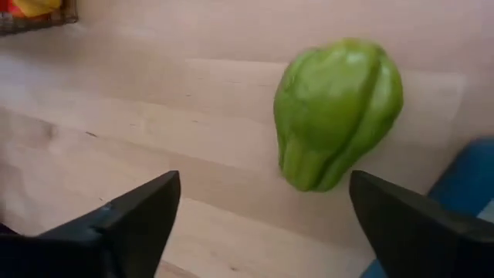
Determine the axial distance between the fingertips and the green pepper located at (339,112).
Approx. 38 millimeters.
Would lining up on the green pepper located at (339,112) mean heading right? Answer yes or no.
Yes.
